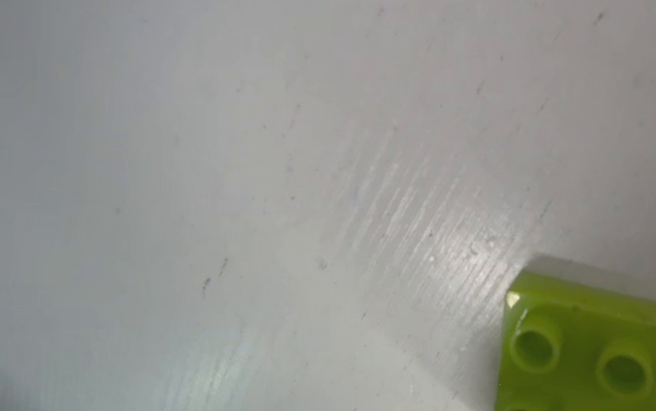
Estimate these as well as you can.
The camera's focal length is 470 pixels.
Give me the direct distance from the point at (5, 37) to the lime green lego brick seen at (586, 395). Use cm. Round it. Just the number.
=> 19
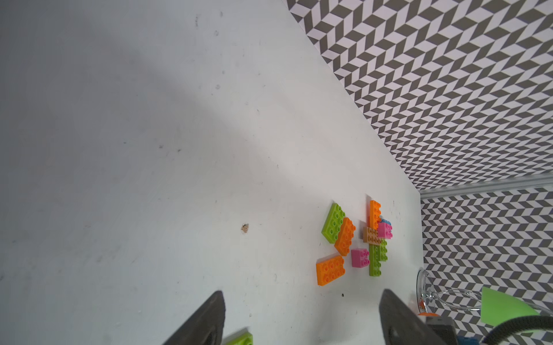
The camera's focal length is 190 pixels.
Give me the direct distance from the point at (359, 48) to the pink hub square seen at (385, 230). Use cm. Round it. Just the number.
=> 38
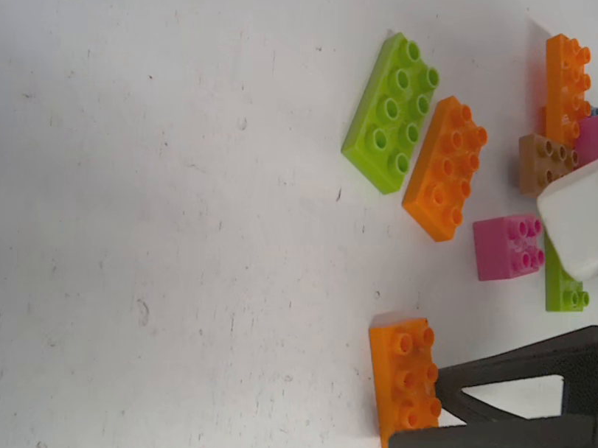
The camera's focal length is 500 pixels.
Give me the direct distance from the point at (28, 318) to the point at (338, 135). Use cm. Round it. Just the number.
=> 15
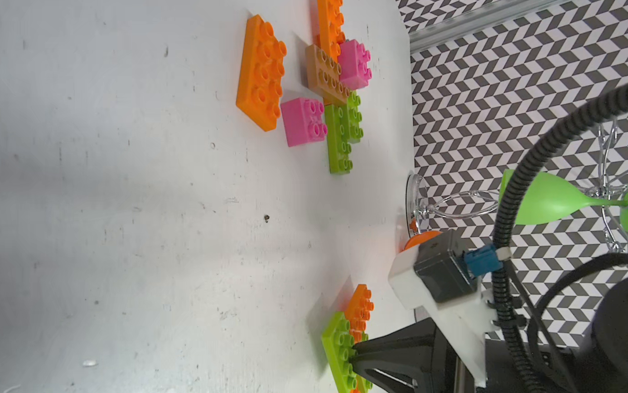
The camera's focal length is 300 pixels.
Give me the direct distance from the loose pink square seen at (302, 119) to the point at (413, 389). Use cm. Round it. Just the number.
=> 22
